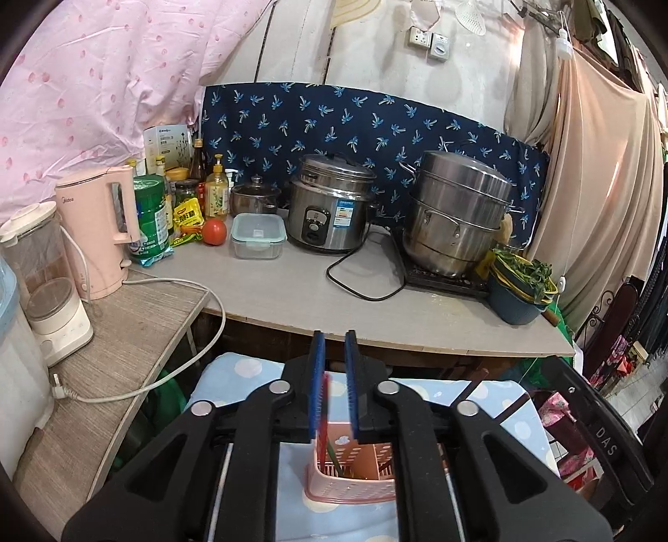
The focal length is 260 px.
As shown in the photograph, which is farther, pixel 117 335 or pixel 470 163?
pixel 470 163

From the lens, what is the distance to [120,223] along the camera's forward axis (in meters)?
0.379

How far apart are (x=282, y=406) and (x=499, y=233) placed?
871 mm

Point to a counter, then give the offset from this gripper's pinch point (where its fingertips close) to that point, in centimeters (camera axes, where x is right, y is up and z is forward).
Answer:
[376,309], offset (9.4, -5.2, 43.9)

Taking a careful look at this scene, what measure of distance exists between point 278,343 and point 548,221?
109.2cm

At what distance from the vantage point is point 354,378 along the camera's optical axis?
84 mm

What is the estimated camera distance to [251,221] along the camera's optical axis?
700 mm

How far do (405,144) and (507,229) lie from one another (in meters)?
0.467

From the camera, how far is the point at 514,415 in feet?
1.203

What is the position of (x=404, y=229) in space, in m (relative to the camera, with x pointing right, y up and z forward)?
(0.205, 0.122, 0.728)

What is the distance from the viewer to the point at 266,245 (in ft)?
2.047

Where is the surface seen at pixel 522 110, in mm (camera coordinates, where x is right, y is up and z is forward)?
(806, 688, 716)

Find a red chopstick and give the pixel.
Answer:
(322, 417)

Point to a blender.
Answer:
[46,284]

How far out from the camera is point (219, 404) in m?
0.335

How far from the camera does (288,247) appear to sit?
0.748 meters

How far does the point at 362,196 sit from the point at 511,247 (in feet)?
1.798

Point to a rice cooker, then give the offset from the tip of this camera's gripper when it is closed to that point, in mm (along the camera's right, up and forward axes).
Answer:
(330, 209), offset (-11, 197, 535)

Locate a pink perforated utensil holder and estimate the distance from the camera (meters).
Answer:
[355, 471], 0.248 meters

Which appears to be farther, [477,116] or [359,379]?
[477,116]

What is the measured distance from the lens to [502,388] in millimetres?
431
